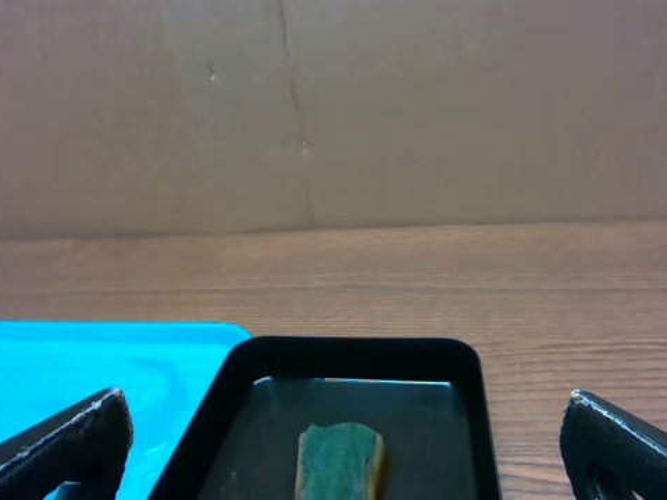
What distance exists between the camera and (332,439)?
27.3cm

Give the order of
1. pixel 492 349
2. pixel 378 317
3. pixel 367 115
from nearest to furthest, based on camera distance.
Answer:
pixel 492 349 < pixel 378 317 < pixel 367 115

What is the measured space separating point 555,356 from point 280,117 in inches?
16.86

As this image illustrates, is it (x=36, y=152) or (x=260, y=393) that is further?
(x=36, y=152)

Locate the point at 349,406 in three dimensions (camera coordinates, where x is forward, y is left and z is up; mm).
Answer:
(336, -12, -116)

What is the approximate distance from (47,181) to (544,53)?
28.14 inches

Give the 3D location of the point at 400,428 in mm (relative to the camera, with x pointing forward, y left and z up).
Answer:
(312, -47, -124)

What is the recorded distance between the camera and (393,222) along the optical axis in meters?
0.64

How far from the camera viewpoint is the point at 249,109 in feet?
1.95

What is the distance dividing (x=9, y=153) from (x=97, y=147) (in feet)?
0.49

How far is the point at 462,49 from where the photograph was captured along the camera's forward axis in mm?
522

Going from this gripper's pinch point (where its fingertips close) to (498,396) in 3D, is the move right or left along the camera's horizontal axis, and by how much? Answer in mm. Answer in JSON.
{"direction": "right", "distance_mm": 121}

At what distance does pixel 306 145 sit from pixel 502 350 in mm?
367

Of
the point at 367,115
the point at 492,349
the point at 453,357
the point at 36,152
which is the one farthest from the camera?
the point at 36,152

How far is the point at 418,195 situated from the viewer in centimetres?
61.3

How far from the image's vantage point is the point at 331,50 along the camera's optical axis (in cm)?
54.5

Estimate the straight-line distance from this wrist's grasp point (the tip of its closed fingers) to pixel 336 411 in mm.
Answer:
253

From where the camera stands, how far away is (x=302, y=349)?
35.7 cm

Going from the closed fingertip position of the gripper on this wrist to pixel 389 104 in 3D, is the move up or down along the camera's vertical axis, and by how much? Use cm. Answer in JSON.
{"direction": "up", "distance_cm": 21.7}

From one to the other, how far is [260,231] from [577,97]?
451mm

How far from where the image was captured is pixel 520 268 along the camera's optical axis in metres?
0.50

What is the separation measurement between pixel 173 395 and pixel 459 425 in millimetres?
226

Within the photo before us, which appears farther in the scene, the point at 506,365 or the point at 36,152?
the point at 36,152

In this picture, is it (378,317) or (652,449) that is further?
(378,317)

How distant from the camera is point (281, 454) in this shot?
0.30m

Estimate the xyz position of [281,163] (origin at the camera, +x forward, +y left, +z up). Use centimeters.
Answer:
(62.2, 7.1, 11.9)

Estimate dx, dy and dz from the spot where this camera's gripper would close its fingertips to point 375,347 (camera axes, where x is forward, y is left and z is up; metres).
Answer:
(0.248, -0.031, -0.040)
